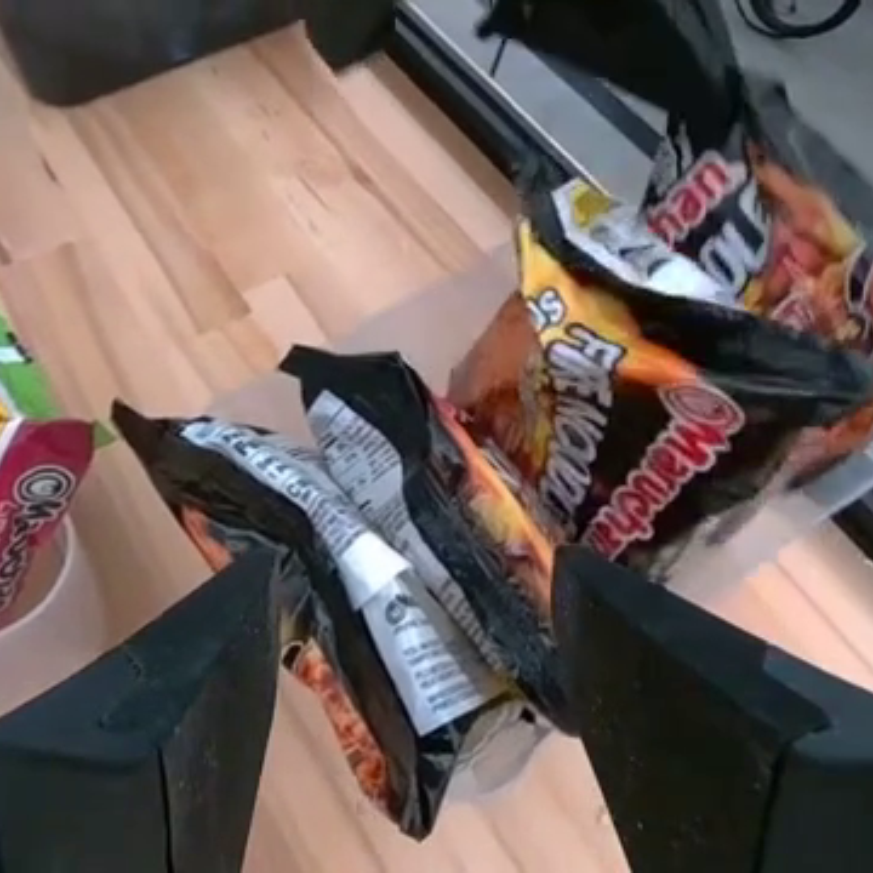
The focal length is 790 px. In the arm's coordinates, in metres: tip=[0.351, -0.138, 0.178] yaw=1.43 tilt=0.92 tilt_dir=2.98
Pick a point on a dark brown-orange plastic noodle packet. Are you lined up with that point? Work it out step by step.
Dark brown-orange plastic noodle packet: pixel (381, 655)
Where the gripper would land if lowered vertically: (399, 697)
Error right in the picture ≈ -0.003 m
Error up in the picture ≈ 0.009 m
Picture right, in the arm's axes = (cos(yaw), sin(yaw)) = (cos(1.43), sin(1.43)) = (0.140, 0.990)
Picture up, in the arm's axes = (-sin(yaw), cos(yaw)) = (-0.990, 0.140)
Move = error right × picture right + error up × picture up = -0.003 × (0.140, 0.990) + 0.009 × (-0.990, 0.140) = (-0.009, -0.002) m
New position = tip + move = (0.351, -0.138) + (-0.009, -0.002) = (0.342, -0.140) m
Distance to move = √((-0.009)² + (-0.002)²) = 0.009 m
Lined up (within 0.02 m)? 0.009 < 0.02, so yes
